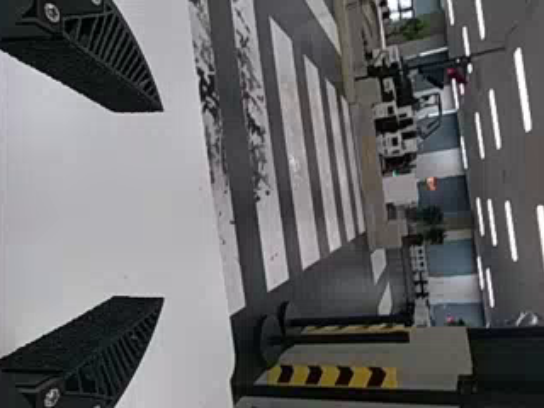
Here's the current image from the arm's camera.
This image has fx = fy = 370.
If you measured from the camera, would the surface at x=446, y=364 or the surface at x=352, y=148 be closer?
the surface at x=446, y=364
Locate a yellow-black striped strip with one point. If something is missing from the image, reply 'N/A'.
x=332, y=376
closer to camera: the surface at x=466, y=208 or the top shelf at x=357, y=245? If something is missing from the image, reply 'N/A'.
N/A
What's the distance from my viewpoint to the surface at x=308, y=300?
3.24m
